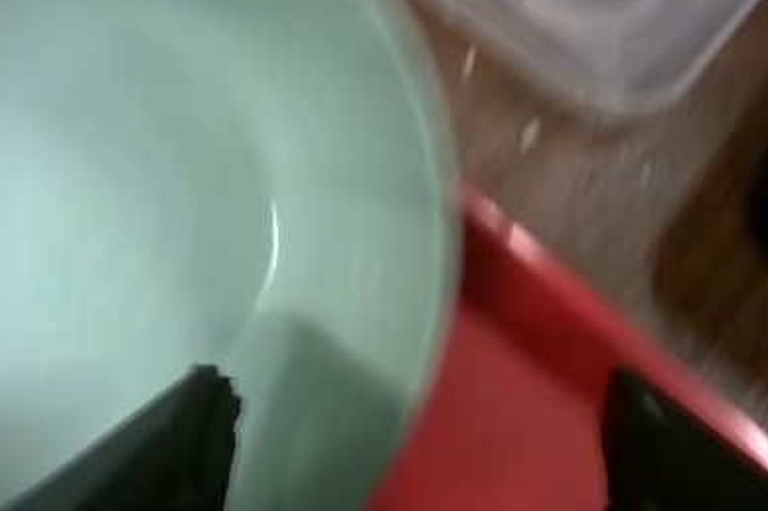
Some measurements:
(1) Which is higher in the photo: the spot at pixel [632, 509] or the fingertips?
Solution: the fingertips
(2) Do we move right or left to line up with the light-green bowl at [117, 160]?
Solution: left
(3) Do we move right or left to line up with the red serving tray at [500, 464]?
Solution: right
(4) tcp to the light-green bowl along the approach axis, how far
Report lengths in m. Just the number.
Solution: 0.041
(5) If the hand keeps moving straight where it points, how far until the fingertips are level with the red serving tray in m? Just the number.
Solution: 0.021
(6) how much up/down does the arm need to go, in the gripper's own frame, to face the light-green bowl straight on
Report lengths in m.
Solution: up 0.020
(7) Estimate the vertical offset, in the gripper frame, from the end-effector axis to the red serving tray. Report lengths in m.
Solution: down 0.040
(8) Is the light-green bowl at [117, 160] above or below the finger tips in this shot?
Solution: above
